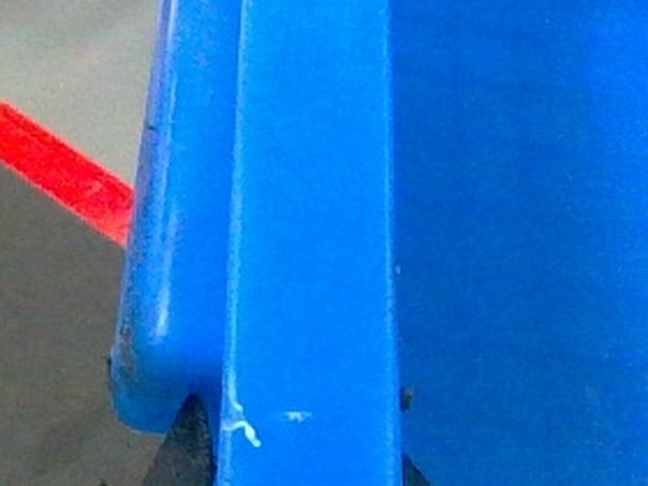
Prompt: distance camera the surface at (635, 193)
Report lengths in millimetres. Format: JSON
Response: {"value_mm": 286}

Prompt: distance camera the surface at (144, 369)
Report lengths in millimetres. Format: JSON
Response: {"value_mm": 88}

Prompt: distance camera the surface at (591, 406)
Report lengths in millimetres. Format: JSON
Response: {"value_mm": 256}

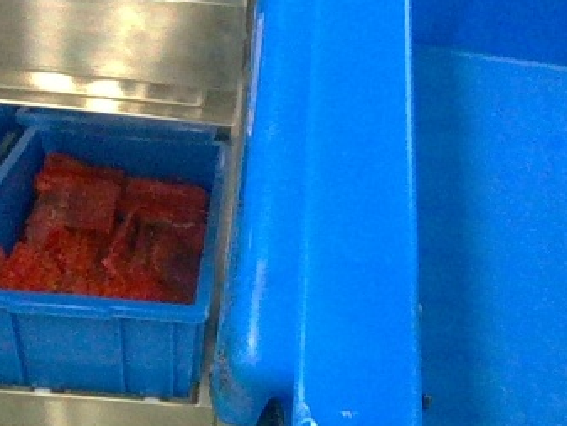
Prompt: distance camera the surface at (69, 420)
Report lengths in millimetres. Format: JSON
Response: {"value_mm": 837}

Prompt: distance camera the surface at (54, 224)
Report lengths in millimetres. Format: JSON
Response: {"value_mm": 1034}

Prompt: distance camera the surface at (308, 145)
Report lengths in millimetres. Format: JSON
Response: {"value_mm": 92}

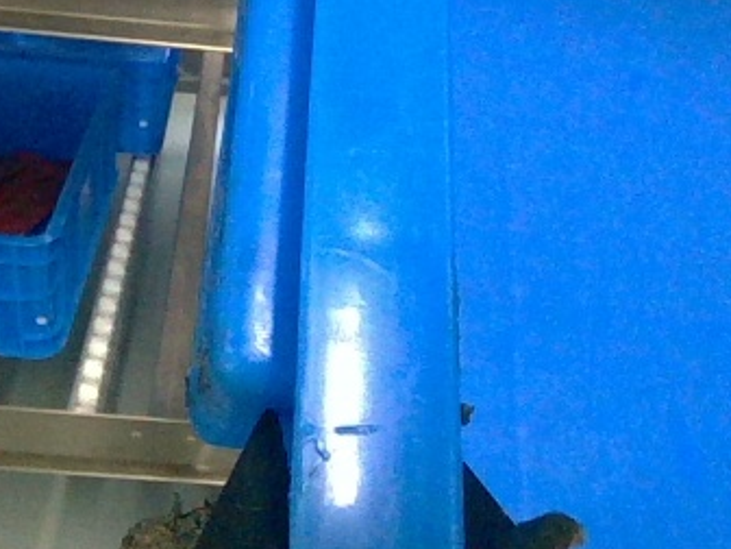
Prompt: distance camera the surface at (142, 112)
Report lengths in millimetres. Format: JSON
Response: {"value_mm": 1238}

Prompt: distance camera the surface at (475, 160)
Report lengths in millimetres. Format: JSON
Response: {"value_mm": 269}

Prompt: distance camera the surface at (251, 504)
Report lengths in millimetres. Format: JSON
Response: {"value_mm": 74}

